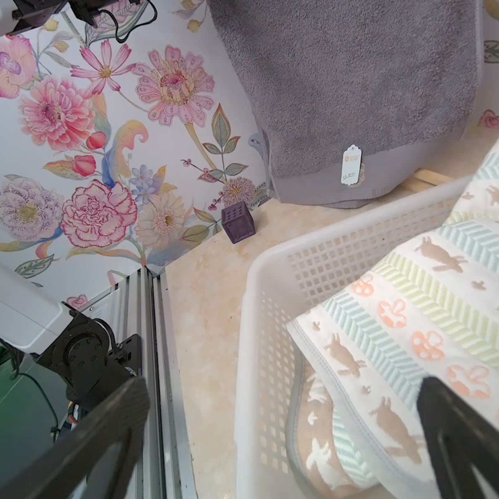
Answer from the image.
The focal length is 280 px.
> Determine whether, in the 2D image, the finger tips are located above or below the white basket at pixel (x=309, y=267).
below
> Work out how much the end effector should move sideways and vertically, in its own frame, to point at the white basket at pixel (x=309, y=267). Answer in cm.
right 3.3; down 10.5
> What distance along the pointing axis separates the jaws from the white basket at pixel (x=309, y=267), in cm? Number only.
24.8
